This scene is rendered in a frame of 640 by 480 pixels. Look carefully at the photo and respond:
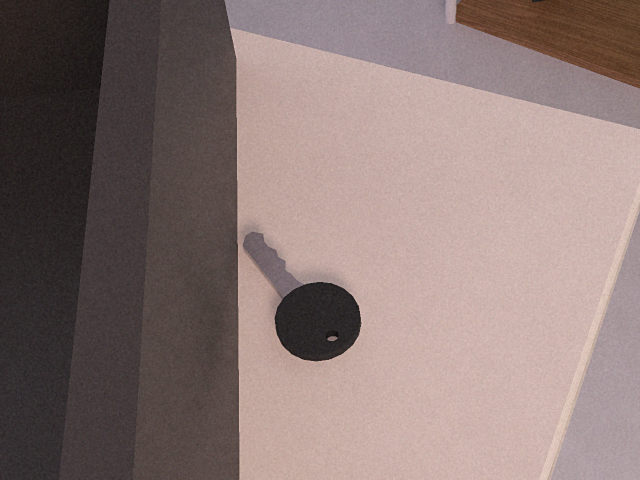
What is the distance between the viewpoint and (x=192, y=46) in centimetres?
27.9

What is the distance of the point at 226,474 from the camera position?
0.267 meters

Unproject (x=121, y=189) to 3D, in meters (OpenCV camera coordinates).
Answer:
(-0.039, -0.010, 0.201)

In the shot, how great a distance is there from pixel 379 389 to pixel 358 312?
2.6cm

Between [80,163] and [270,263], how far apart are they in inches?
3.37

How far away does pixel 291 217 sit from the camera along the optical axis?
34.7 cm

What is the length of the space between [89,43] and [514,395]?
197 millimetres

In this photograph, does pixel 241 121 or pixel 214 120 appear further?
pixel 241 121

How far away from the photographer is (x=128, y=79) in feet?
0.722

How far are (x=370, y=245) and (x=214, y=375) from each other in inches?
3.66

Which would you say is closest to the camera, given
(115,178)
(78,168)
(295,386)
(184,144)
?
(115,178)

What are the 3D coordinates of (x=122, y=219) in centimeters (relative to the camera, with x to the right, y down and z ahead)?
(-3.8, -0.4, 19.7)

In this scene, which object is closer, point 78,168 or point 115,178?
point 115,178

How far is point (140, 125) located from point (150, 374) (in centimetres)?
5.6

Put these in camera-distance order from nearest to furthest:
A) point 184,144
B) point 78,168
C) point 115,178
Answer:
point 115,178 → point 184,144 → point 78,168

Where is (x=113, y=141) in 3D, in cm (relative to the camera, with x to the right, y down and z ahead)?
(-4.3, -2.0, 20.9)

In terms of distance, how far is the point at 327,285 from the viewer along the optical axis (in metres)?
0.324

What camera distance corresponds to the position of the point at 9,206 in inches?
14.03

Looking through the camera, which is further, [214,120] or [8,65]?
[8,65]

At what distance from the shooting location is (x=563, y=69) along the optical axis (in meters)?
1.558

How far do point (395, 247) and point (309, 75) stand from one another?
0.088 metres

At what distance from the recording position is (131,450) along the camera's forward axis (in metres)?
0.167

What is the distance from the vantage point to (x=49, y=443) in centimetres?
30.0
